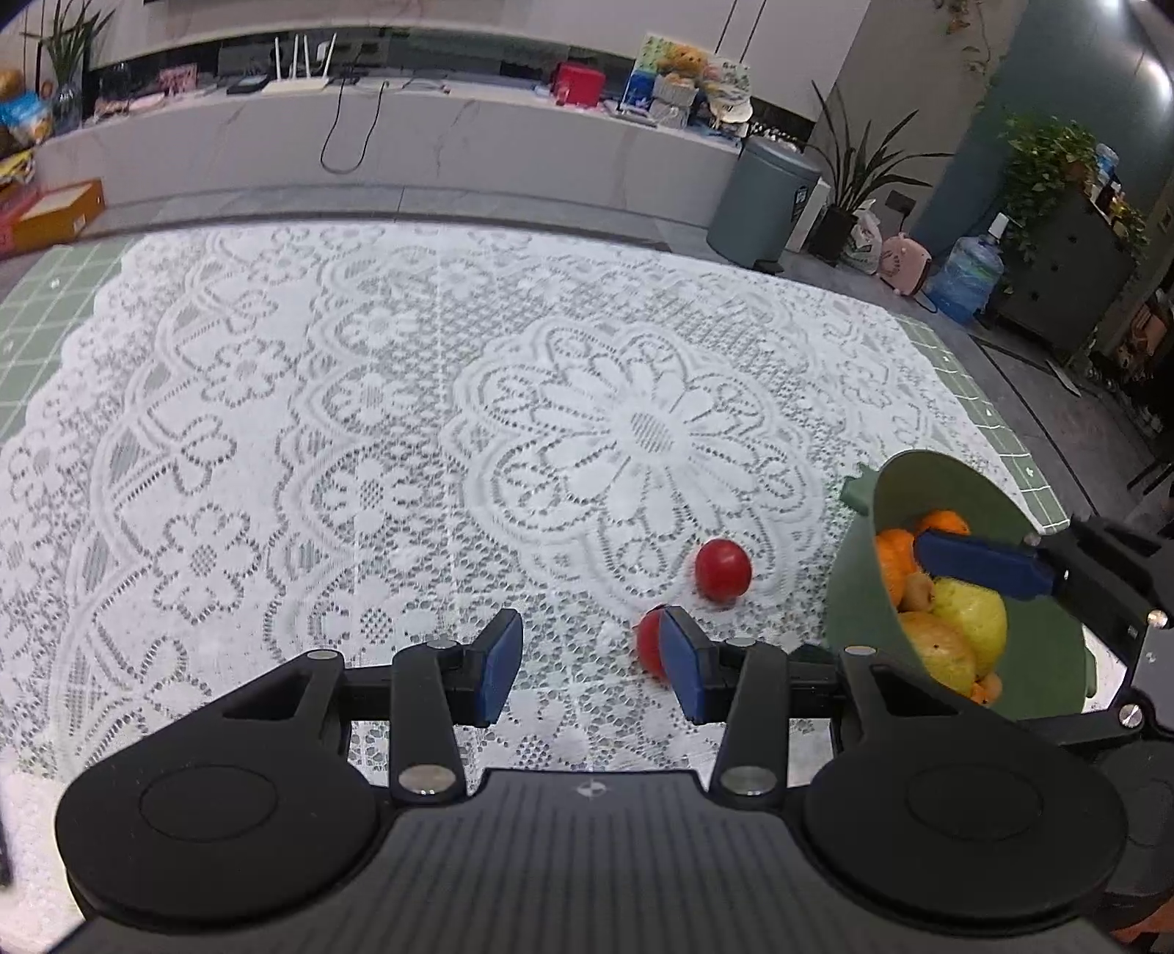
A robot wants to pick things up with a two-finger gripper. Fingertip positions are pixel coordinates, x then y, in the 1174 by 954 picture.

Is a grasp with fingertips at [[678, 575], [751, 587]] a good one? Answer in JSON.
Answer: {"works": true}

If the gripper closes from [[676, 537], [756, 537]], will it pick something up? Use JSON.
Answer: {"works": false, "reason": "slips"}

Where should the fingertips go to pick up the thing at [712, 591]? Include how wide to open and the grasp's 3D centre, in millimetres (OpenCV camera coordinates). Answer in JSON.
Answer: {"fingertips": [[671, 591], [754, 564]], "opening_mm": 59, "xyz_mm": [68, 48, 290]}

